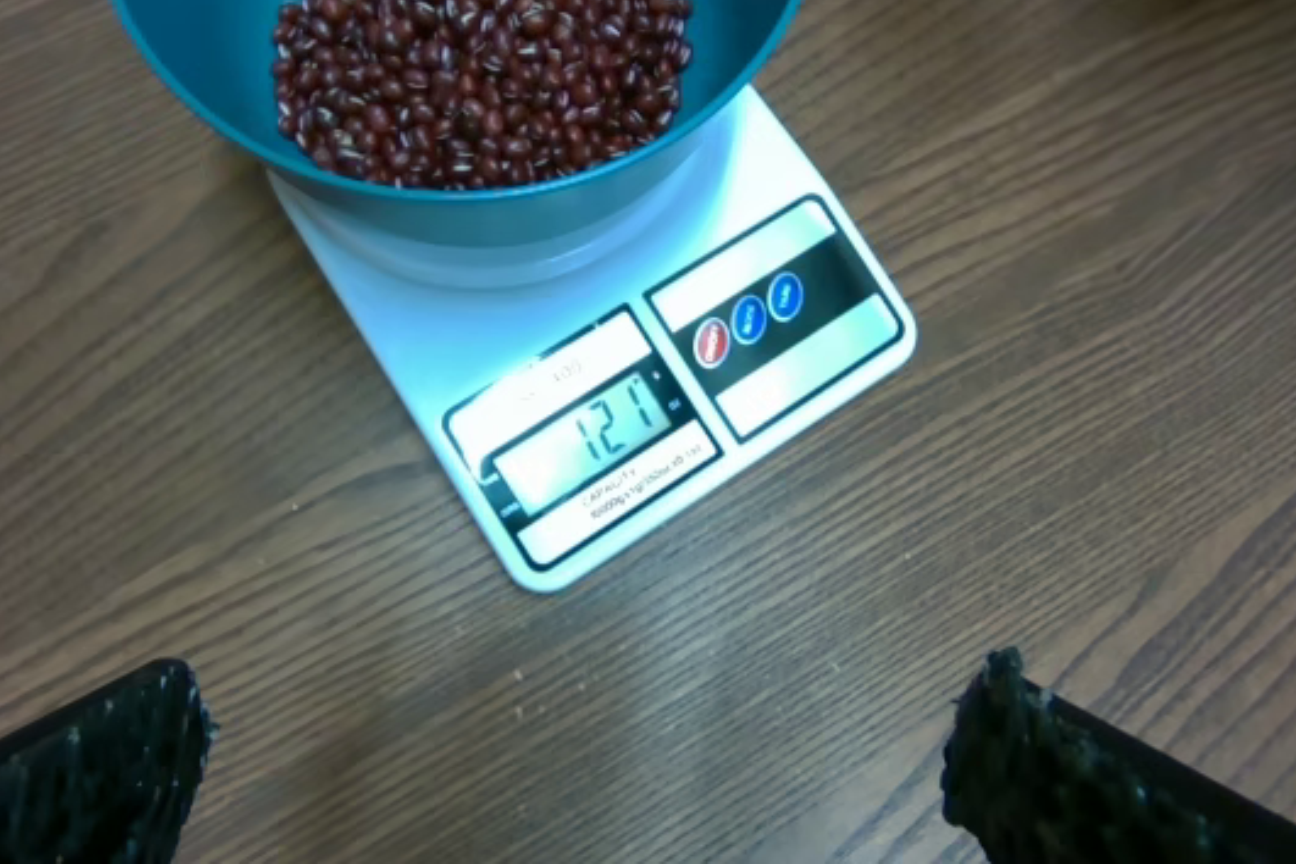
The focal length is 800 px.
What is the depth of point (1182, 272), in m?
0.277
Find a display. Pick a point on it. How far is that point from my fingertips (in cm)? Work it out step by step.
Where the fingertips would meet: at (586, 707), depth ≈ 9.5 cm
Display: at (608, 425), depth ≈ 24.0 cm
Forward = object depth - fingertip depth = 24.0 - 9.5 = 14.5 cm
Right of the fingertips ≈ 0.5 cm
Down from the fingertips ≈ -3.4 cm
Straight-line distance = √(forward² + right² + down²) = √(14.5² + 0.5² + (-3.4)²) = 14.9 cm
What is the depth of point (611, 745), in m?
0.237
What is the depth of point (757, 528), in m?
0.252
